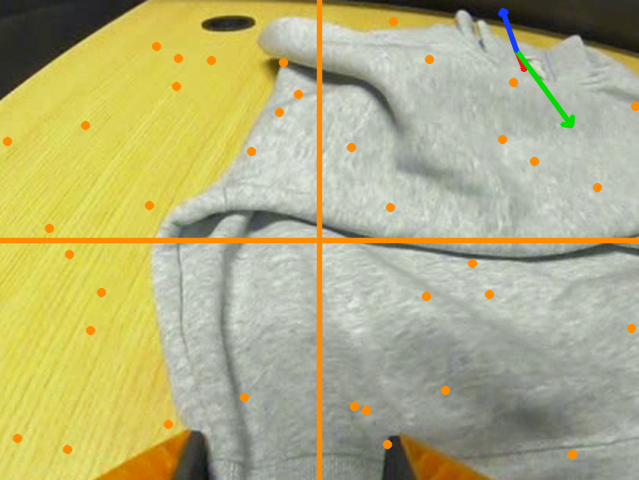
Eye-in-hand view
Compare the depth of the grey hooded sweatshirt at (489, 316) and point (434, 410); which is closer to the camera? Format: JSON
{"estimate": "point (434, 410)"}
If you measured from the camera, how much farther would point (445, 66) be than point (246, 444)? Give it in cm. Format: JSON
{"estimate_cm": 11.2}
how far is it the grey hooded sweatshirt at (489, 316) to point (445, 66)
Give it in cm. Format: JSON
{"estimate_cm": 15.8}
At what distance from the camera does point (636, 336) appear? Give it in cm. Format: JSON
{"estimate_cm": 16.5}
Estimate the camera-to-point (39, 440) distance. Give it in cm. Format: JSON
{"estimate_cm": 13.9}
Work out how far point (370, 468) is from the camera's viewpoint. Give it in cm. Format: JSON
{"estimate_cm": 13.8}
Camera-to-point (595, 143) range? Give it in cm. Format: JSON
{"estimate_cm": 26.4}
